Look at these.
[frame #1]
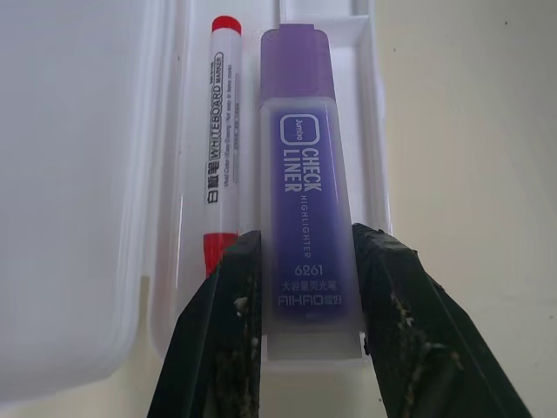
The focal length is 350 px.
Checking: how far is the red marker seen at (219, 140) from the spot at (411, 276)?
94 mm
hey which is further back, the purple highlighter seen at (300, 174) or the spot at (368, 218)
the spot at (368, 218)
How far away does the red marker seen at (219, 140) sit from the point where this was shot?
137 mm
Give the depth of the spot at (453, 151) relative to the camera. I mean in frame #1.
138 mm
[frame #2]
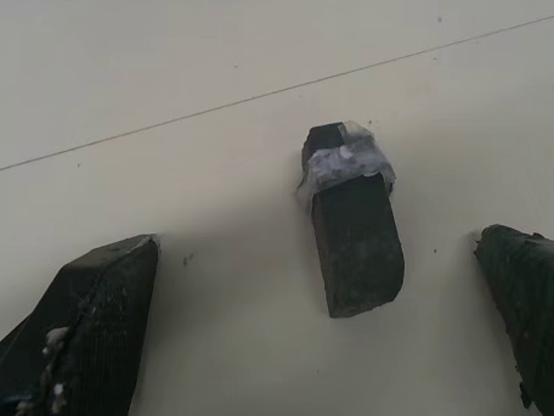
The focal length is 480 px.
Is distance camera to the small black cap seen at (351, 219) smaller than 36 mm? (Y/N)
N
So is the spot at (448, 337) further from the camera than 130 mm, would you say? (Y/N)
N
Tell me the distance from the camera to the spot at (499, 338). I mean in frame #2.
95 mm
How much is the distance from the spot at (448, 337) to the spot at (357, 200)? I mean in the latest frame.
33 mm
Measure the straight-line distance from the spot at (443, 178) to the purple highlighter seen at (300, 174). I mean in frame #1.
76 mm
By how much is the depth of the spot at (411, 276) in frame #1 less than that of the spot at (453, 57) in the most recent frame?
66 mm
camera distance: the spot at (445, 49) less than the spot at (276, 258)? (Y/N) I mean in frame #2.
N
